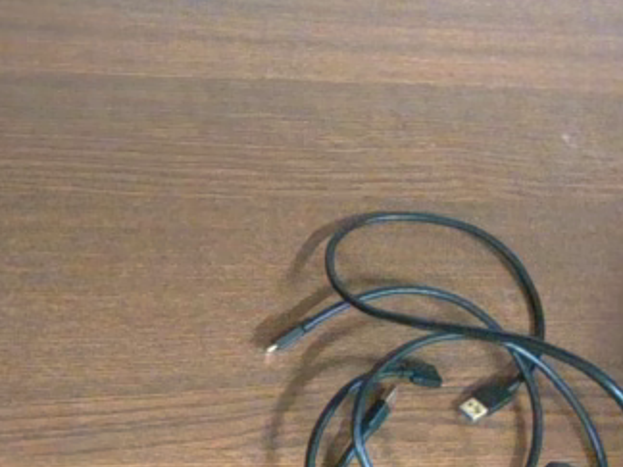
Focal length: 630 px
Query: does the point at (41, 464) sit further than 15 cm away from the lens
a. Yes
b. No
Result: a.
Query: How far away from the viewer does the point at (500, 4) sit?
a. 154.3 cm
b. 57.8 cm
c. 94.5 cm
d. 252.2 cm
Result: b.
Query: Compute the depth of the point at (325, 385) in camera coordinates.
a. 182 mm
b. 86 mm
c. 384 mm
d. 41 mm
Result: c.
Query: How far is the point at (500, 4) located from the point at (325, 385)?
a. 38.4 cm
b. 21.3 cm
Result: a.
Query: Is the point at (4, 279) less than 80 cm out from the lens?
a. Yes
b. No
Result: a.
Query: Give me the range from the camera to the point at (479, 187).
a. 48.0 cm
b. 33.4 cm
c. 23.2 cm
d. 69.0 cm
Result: a.
